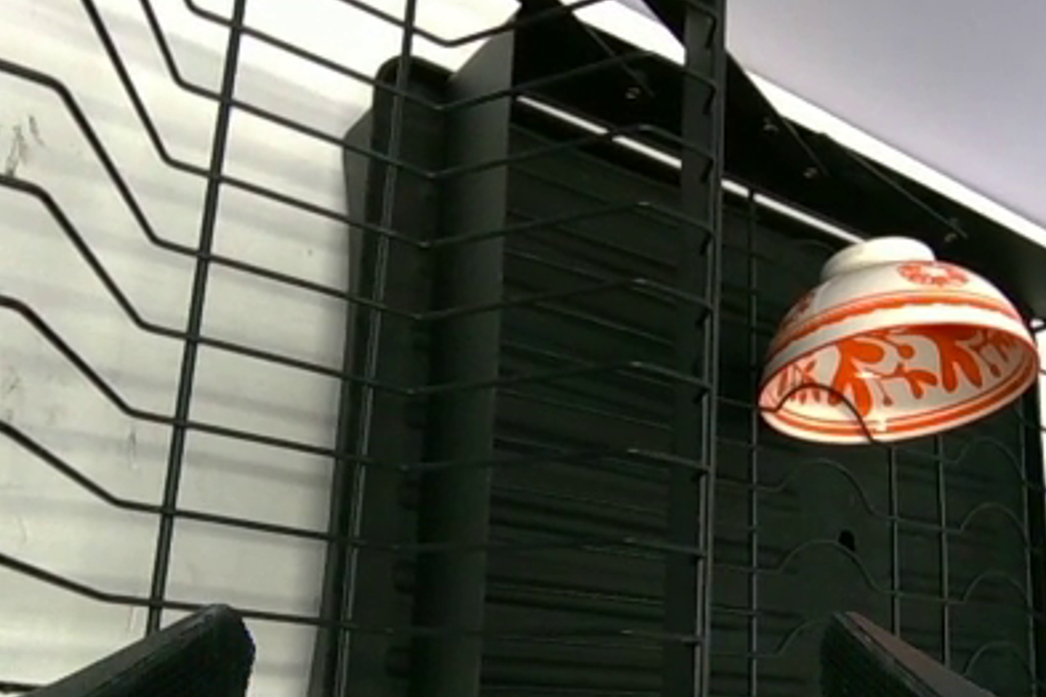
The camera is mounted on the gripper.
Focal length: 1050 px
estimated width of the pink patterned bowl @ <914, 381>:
10.1 cm
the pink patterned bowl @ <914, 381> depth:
48.3 cm
